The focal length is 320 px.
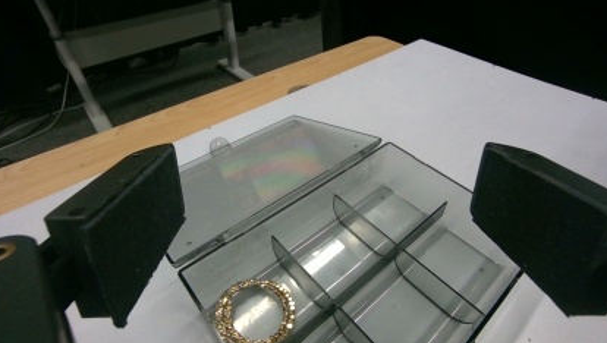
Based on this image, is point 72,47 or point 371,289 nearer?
point 371,289

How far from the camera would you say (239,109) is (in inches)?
16.25

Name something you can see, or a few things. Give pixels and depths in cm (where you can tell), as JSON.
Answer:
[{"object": "open lid", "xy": [276, 175], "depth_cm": 29.2}, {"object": "gold bracelet", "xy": [255, 311]}]

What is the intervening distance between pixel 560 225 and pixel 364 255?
0.172m

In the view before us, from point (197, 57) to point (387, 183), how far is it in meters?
2.073

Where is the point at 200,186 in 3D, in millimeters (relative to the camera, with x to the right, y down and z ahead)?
(-91, 14, 281)

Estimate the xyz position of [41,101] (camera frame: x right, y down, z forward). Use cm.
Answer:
(-119.9, -31.9, 144.6)

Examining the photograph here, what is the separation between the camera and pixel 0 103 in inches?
54.47

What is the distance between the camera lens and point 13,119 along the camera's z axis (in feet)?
4.925

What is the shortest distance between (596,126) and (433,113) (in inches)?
6.98

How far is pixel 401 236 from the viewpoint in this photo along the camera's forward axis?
24.4 centimetres

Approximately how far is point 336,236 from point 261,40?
2.325 meters

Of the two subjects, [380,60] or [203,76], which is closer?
[380,60]

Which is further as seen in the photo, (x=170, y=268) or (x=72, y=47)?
(x=72, y=47)

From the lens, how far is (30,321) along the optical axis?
1.64 inches

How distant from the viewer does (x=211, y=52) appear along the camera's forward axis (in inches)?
83.60

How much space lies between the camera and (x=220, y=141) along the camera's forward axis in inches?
12.56

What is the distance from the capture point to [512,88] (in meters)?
0.417
